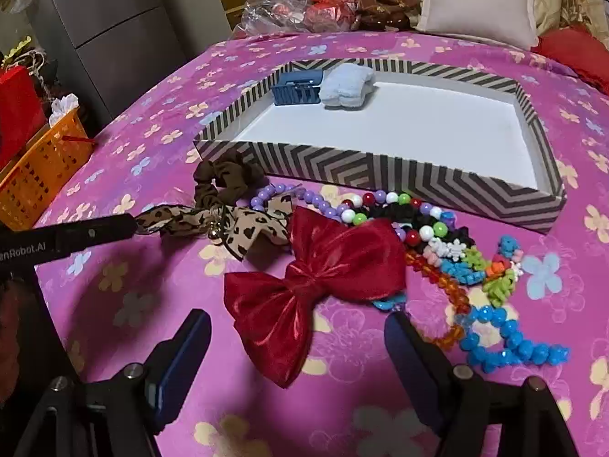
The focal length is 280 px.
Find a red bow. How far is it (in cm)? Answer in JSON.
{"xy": [359, 262], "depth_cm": 14.5}
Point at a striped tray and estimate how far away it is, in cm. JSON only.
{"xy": [450, 188], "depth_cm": 16.5}
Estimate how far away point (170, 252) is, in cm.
22.4
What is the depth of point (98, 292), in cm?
21.8
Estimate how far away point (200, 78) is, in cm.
59.1
